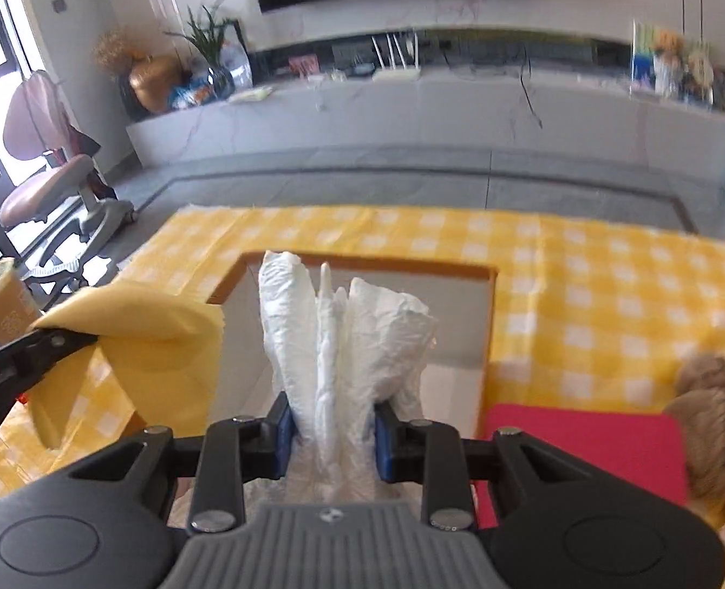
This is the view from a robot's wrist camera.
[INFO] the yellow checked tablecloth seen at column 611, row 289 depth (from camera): 14.4 in
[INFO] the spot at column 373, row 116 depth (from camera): 59.7 in
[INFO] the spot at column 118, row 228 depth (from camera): 61.4 in
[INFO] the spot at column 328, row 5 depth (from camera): 55.8 in
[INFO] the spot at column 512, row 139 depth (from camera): 54.6 in
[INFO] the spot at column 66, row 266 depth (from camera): 47.9 in
